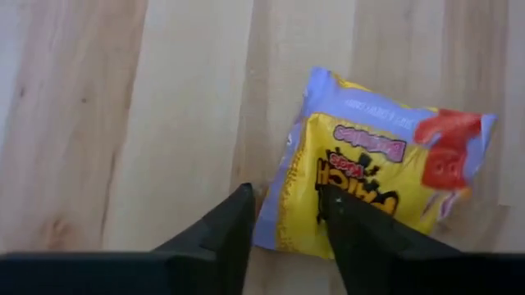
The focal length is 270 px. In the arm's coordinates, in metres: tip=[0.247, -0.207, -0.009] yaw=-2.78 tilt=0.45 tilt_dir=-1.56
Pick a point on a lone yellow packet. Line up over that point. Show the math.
Lone yellow packet: pixel (373, 184)
Where the gripper would land: (289, 196)
Offset right in the picture ≈ 0.021 m
Offset up in the picture ≈ 0.006 m
Picture right, in the arm's axes = (cos(yaw), sin(yaw)) = (cos(-2.78), sin(-2.78)) = (-0.935, -0.354)
Picture up, in the arm's axes = (-sin(yaw), cos(yaw)) = (0.354, -0.935)
Move = offset right × picture right + offset up × picture up = 0.021 × (-0.935, -0.354) + 0.006 × (0.354, -0.935) = (-0.018, -0.013) m
Goal = tip + move = (0.247, -0.207) + (-0.018, -0.013) = (0.229, -0.220) m
Distance to move = √((-0.018)² + (-0.013)²) = 0.022 m
Lined up already (within 0.02 m)? 0.022 ≥ 0.02, so no
